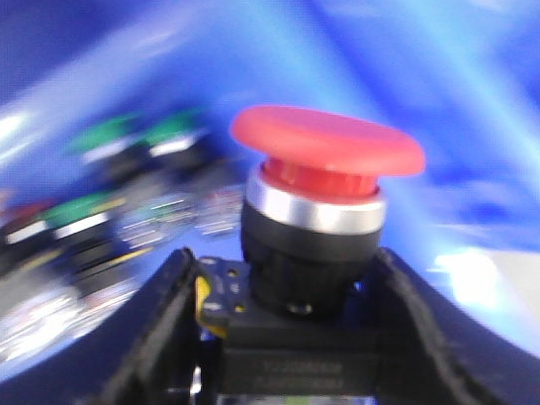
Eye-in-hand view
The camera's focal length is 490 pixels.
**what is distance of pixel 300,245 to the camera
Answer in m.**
approximately 0.091 m

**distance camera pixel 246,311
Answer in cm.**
approximately 9.6 cm

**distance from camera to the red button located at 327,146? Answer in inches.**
approximately 3.5 in

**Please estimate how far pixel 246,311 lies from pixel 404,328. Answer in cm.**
approximately 3.0 cm

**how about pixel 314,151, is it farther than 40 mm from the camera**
yes

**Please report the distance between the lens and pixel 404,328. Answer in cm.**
approximately 8.5 cm

